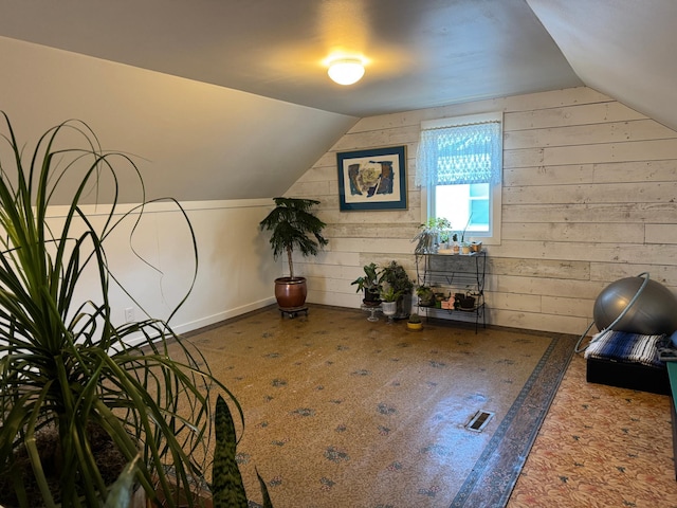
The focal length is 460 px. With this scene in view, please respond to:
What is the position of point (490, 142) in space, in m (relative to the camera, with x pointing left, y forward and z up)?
(-1.42, 4.34, 1.04)

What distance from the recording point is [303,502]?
212 cm

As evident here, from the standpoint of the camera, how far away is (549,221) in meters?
4.18

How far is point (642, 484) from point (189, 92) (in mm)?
3467

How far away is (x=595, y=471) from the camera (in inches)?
88.4

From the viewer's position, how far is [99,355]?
0.73m

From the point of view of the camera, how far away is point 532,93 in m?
4.11

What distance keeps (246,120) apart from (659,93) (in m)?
2.93

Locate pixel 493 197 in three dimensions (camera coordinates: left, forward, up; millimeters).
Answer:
(-1470, 4406, 537)

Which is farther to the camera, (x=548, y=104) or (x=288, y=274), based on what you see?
(x=288, y=274)

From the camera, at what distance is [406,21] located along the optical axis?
7.29 feet

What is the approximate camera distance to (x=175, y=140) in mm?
3697

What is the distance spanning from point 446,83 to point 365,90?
2.08 feet

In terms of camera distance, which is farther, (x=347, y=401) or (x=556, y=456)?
(x=347, y=401)

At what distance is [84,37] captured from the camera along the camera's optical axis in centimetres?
224

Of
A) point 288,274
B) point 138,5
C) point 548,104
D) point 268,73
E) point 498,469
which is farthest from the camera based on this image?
point 288,274

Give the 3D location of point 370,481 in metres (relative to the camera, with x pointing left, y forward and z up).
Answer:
(-0.16, 2.26, -1.10)

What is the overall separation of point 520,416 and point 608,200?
84.3 inches

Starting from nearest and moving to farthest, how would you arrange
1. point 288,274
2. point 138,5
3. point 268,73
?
point 138,5, point 268,73, point 288,274

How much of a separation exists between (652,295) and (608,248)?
2.13 feet

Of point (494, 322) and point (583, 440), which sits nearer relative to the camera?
point (583, 440)

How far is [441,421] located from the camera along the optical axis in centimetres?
280

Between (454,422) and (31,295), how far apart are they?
255 cm
